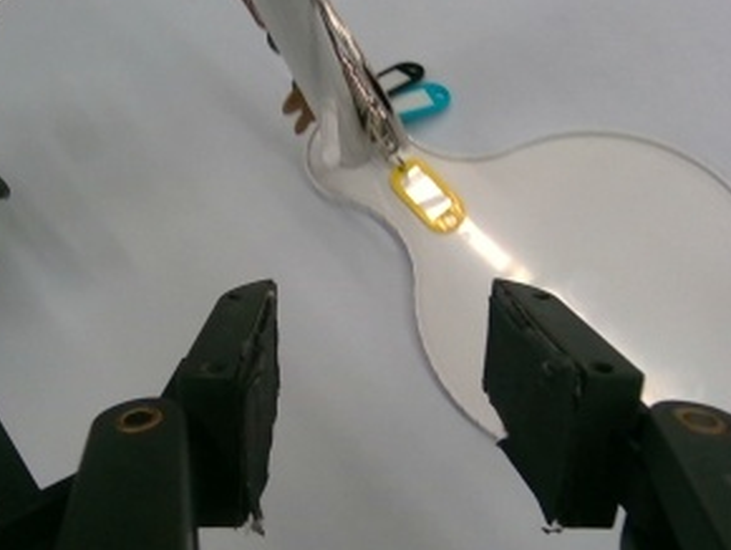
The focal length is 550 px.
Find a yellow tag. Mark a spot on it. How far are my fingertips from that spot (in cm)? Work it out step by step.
Where the fingertips would meet: pixel (380, 324), depth ≈ 11.2 cm
Yellow tag: pixel (422, 187), depth ≈ 30.6 cm
Ahead = object depth − fingertip depth = 30.6 − 11.2 = 19.4 cm
Right of the fingertips ≈ 3.9 cm
Down from the fingertips ≈ -6.5 cm
Total distance = √(ahead² + right² + down²) = √(19.4² + 3.9² + (-6.5)²) = 20.8 cm
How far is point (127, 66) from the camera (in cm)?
37.8
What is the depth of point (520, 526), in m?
0.268
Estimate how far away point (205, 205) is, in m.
0.344
